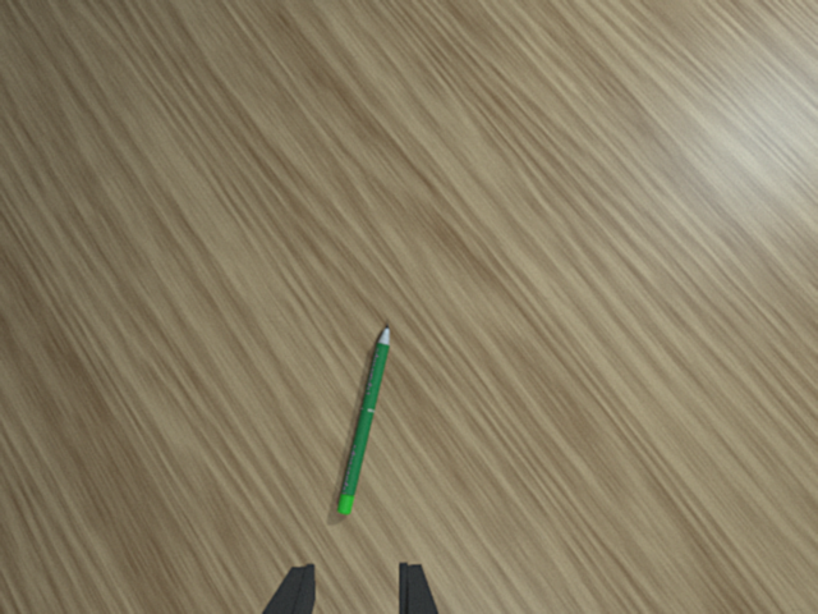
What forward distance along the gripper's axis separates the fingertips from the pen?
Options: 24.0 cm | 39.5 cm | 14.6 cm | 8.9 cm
24.0 cm
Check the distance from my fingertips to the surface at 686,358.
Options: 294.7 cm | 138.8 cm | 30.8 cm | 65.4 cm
30.8 cm
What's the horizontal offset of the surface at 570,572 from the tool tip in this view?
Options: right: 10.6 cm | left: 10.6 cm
right: 10.6 cm
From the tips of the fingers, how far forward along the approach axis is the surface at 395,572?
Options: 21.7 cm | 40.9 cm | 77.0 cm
21.7 cm
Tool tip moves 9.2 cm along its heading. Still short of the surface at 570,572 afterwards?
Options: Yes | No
Yes
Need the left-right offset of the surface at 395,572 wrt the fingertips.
Right: 0.5 cm.
